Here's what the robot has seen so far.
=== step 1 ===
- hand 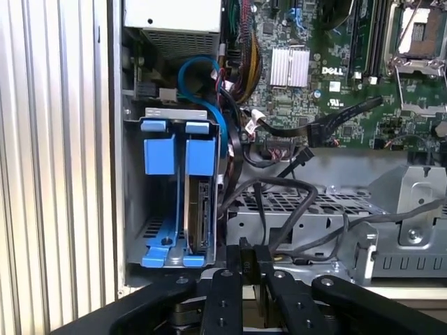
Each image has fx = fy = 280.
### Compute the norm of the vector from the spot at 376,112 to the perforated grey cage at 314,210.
6.3 inches

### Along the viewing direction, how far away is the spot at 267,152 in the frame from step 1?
13.6 inches

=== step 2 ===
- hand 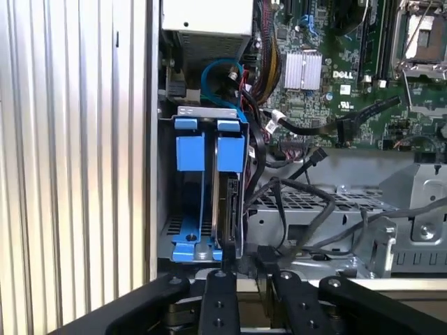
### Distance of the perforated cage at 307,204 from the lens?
12.3 inches

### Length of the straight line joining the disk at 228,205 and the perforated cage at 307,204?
5.0 inches

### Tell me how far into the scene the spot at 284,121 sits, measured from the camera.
13.6 inches

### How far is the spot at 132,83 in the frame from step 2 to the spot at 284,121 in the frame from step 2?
7.8 inches

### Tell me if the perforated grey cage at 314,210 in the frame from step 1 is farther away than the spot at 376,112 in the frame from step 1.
no

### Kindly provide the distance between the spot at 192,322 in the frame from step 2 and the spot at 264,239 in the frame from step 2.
7.4 inches

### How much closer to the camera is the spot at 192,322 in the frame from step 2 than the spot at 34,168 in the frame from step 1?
9.6 inches

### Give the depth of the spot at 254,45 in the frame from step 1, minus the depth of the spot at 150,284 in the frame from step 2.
5.5 inches

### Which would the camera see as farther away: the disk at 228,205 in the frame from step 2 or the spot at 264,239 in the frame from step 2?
the spot at 264,239 in the frame from step 2

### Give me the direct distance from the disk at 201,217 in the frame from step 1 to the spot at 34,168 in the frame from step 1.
10.4 inches

